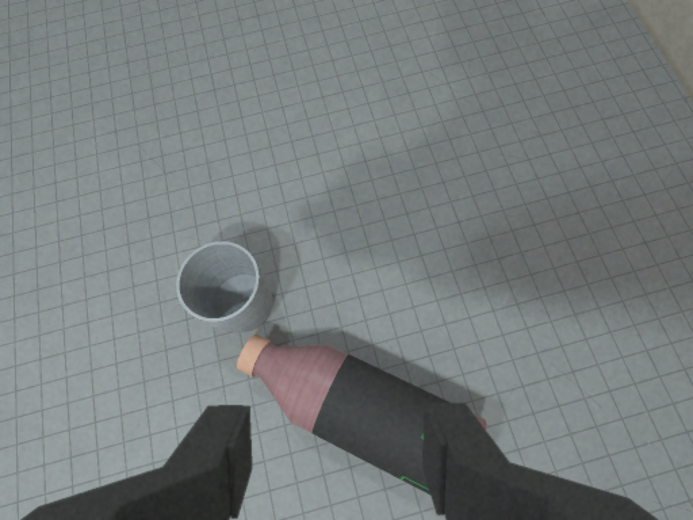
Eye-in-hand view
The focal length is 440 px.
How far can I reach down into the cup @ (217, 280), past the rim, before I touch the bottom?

6.7 centimetres

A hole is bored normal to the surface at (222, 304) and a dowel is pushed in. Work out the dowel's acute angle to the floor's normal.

1 degree

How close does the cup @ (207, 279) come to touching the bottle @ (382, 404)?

0.9 centimetres

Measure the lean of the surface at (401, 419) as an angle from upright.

81 degrees

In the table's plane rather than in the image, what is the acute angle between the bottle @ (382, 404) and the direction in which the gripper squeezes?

26 degrees

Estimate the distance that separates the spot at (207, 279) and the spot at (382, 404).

17.4 centimetres

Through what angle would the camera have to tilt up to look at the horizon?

71 degrees

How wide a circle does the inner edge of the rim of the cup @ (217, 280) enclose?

5.6 centimetres

